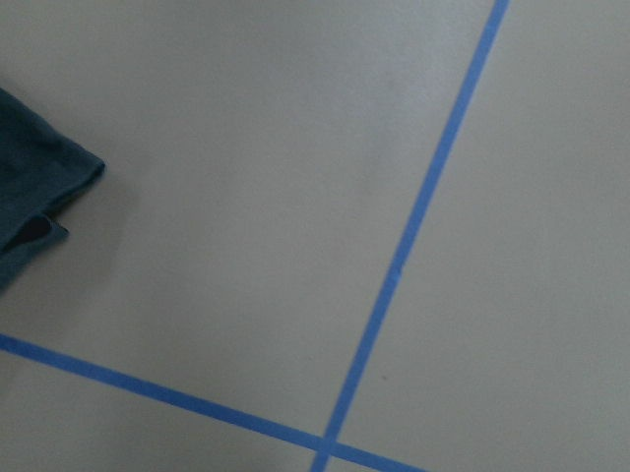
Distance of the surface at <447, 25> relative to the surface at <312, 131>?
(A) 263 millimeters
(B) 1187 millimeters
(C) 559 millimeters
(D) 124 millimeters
D
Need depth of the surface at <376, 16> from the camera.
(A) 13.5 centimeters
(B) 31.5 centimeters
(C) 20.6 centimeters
B
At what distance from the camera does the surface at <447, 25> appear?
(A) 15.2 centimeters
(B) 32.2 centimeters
B
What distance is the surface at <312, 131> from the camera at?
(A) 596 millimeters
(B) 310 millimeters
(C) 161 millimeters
B
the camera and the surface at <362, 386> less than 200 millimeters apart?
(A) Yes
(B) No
B
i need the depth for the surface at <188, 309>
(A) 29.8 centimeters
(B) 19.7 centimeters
A
